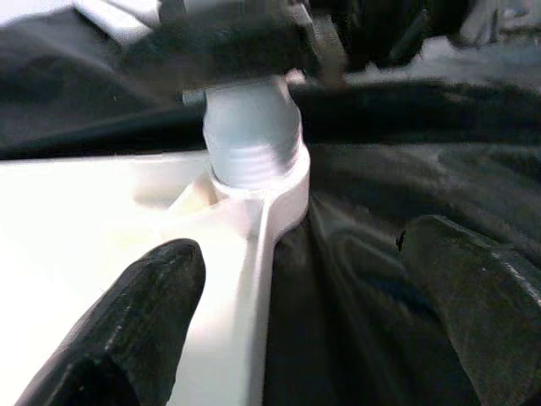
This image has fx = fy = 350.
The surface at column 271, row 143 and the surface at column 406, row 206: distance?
8.4 centimeters
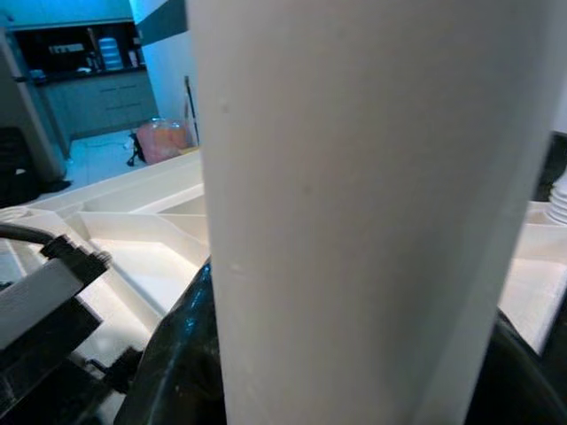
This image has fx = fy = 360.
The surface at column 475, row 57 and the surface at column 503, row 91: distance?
0.6 centimeters
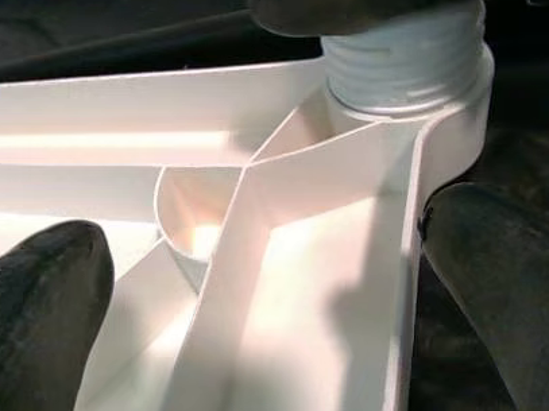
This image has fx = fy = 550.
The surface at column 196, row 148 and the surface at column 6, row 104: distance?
9.4 centimeters
